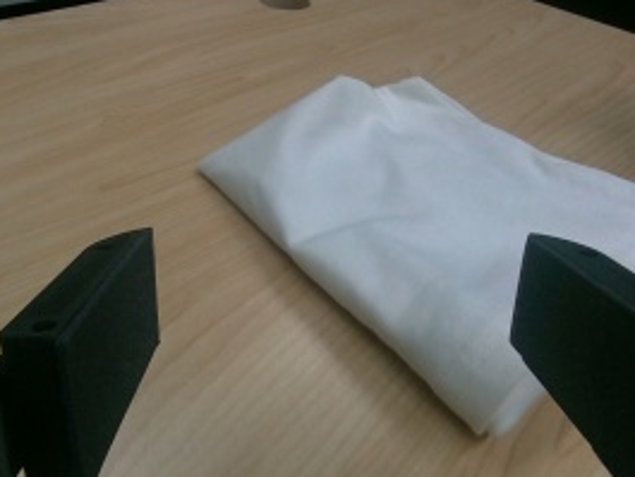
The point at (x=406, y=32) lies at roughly 47 centimeters from the camera.
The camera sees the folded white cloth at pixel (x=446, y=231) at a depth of 23 centimeters.
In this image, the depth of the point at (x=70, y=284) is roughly 8 centimeters.
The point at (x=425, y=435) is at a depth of 18 centimeters.
